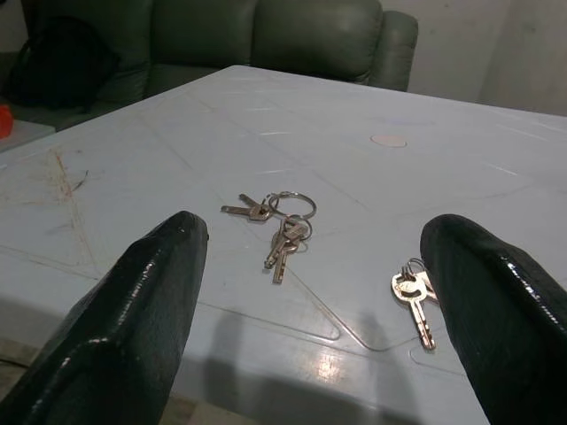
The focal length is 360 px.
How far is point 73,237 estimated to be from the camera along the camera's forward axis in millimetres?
253

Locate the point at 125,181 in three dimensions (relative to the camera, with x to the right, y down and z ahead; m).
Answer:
(-0.144, -0.026, 0.328)

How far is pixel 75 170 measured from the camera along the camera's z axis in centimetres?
34.1

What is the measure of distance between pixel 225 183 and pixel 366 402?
0.23 m

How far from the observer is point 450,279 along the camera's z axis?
87mm

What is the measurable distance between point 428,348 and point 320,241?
0.347ft

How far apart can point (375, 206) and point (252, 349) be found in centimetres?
18.6

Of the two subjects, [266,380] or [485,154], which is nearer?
[266,380]

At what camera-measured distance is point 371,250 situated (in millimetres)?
267

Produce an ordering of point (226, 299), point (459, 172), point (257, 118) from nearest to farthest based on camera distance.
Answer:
1. point (226, 299)
2. point (459, 172)
3. point (257, 118)

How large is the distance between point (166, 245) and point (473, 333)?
6.9 cm

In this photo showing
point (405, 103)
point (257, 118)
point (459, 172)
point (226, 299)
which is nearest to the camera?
point (226, 299)

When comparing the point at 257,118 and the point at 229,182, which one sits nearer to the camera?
the point at 229,182

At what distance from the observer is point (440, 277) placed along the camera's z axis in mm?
92

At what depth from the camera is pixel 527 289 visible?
0.06m

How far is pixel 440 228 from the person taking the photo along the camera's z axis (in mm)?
93

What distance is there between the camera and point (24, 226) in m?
0.26

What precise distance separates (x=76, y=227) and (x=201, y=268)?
207 mm

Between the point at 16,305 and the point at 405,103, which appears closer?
the point at 16,305

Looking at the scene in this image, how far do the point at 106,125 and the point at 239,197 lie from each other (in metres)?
0.25

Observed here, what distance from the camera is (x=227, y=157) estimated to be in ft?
1.29

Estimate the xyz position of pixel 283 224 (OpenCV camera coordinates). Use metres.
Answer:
(0.001, 0.011, 0.281)

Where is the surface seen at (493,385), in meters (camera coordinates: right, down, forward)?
(0.042, 0.035, 0.071)
